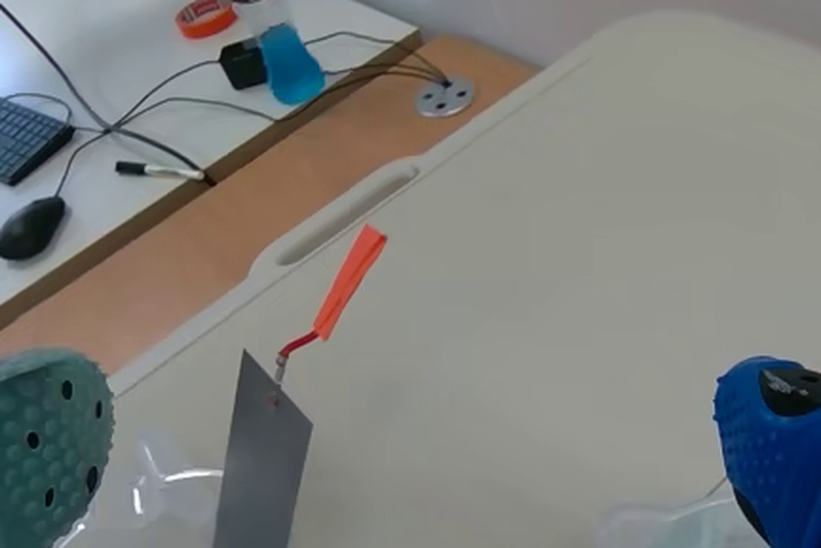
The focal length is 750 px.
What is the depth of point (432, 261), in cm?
40.4
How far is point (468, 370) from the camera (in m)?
0.36
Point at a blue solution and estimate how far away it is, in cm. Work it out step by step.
Location: (295, 75)
Edges: (269, 77), (308, 51)
Span in the image = sqrt((308 - 269)**2 + (77 - 51)**2) = 47 px
Actual span ~ 5.9 cm
Depth = focal length * actual span / span in the image = 750 * 5.9 / 47 = 94.1 cm
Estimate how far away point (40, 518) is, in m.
0.10
